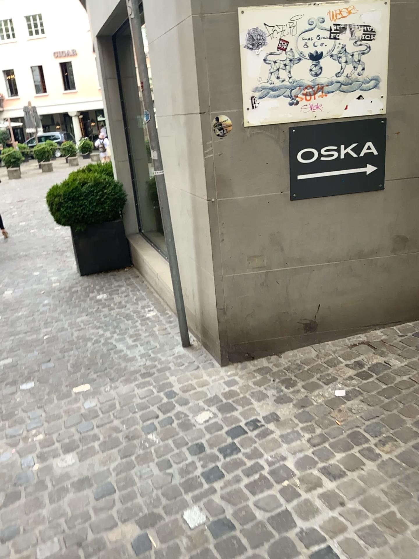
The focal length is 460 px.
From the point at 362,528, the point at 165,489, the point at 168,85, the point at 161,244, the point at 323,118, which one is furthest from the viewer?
the point at 161,244

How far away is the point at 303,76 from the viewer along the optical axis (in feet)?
8.13

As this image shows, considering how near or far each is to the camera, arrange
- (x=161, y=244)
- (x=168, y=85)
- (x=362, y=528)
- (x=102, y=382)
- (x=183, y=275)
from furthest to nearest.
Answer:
(x=161, y=244)
(x=183, y=275)
(x=102, y=382)
(x=168, y=85)
(x=362, y=528)

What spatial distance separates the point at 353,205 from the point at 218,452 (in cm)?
159

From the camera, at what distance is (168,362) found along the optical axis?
10.3 feet

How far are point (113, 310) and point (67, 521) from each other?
250cm

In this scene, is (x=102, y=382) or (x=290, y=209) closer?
(x=290, y=209)

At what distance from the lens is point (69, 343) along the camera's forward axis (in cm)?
369

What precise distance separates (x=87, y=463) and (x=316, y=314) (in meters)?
1.59

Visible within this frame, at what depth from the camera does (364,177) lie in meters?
2.70

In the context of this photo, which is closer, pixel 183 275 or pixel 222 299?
pixel 222 299

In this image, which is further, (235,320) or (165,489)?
(235,320)

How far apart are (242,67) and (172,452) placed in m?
1.97

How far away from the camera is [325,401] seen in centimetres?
241

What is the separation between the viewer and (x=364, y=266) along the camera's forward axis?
289cm

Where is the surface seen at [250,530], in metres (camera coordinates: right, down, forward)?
(0.16, 0.95, 1.72)

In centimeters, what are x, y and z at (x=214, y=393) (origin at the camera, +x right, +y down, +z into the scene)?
(3, 69, 267)

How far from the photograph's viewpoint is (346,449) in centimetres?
206

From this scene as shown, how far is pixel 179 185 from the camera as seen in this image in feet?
9.88

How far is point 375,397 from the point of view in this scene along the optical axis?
2.37 m

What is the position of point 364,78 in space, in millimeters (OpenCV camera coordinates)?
(847, -1057, 2521)

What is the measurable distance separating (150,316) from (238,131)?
1.99 m

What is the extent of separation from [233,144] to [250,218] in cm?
43
